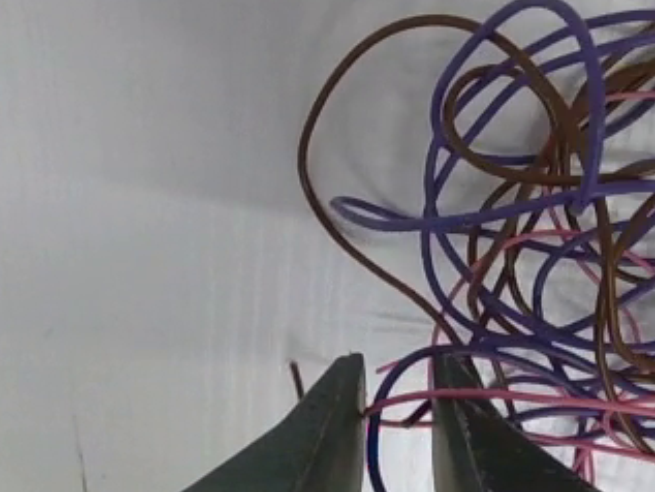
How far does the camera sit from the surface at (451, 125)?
156 mm

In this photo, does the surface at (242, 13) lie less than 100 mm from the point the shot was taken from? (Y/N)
N

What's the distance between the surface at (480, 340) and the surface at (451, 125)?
51 mm

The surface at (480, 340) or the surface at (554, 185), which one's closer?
the surface at (554, 185)

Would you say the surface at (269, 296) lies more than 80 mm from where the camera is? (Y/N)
Y

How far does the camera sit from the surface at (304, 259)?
182 mm

